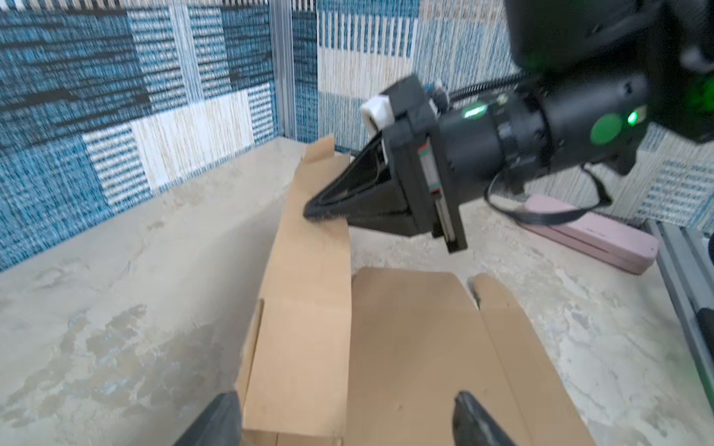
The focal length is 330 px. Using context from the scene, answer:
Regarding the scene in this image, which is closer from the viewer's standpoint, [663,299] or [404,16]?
[663,299]

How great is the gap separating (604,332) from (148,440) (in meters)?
0.44

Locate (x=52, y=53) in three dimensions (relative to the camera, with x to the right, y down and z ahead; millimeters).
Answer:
(-383, -199, 399)

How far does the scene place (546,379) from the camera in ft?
1.04

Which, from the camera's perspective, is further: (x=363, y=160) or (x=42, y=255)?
(x=42, y=255)

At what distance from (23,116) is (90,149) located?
8.2 cm

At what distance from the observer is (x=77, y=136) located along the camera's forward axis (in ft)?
1.46

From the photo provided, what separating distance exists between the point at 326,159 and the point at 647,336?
38.2 cm

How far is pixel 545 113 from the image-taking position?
0.607 feet

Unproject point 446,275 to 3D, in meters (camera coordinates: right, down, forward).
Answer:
(0.111, 0.062, 0.424)

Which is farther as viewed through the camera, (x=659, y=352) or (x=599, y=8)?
(x=659, y=352)

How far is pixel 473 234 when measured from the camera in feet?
1.65

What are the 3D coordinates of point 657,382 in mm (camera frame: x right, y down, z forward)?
(280, 139, 325)

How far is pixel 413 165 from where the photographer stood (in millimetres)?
185

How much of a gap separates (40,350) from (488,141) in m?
0.42

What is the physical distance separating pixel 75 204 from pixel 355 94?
0.53m

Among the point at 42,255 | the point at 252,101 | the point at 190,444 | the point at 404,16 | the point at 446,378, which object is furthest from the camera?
the point at 252,101

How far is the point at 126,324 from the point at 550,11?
415mm

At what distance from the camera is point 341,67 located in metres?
0.70

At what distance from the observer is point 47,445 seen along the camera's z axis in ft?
0.79

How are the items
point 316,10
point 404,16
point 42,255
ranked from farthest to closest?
point 316,10 > point 404,16 > point 42,255

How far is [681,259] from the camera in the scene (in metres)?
0.48

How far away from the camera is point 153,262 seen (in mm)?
407
